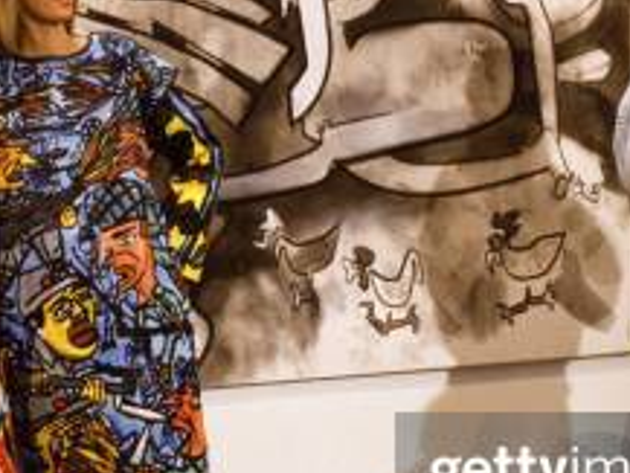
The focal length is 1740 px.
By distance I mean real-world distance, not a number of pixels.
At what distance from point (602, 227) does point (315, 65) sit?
3.31ft

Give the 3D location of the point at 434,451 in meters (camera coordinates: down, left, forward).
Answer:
(0.58, -0.32, 4.72)

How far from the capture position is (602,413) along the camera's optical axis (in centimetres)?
498

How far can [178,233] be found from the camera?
3632 mm

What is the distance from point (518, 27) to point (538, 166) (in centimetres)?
38

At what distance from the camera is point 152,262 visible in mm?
3491

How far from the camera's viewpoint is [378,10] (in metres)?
4.58

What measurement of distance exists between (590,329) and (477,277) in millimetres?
413

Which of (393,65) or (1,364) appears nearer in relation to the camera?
(1,364)

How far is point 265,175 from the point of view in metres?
4.42

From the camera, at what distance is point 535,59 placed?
4817mm

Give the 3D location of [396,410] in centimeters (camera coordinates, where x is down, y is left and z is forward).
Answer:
(47, -22, 465)

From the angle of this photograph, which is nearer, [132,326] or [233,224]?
[132,326]

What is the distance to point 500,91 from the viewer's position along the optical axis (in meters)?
4.76

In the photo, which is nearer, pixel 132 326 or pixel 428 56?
pixel 132 326

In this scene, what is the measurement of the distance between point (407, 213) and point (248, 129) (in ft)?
1.69

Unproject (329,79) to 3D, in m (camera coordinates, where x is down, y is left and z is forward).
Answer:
(-0.40, -0.04, 4.51)

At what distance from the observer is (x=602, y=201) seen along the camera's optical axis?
4920 mm

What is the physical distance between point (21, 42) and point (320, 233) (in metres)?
1.24

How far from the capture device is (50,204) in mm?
3399

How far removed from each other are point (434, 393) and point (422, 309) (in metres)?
0.24
